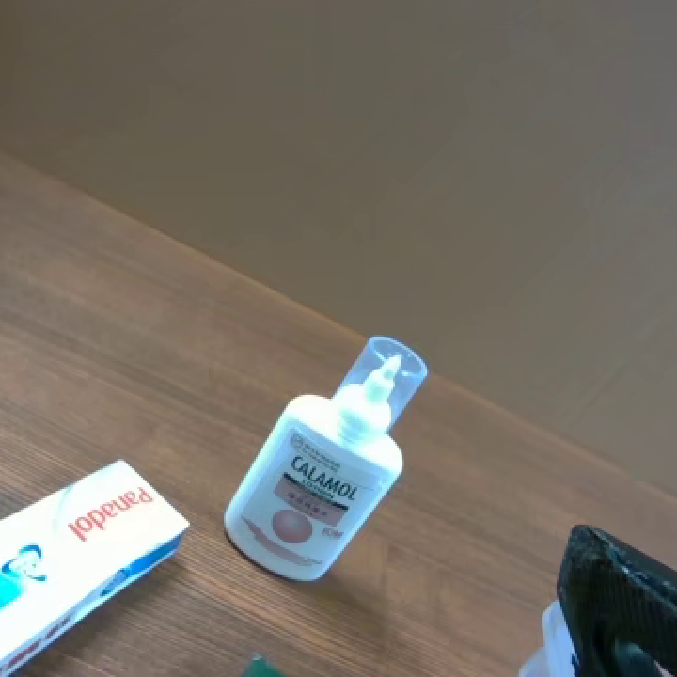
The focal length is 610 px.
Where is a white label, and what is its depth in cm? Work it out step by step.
Location: (313, 495)
Edge pixels: (263, 477), (352, 524)
Size in the image = √((352 - 263)² + (524 - 477)²) = 101 px
True size ≈ 5.0 cm
Distance = focal length × true size / size in the image = 610 × 5.0 / 101 = 30.2 cm
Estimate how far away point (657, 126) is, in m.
0.498
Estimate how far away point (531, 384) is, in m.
0.619
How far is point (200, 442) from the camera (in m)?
0.385
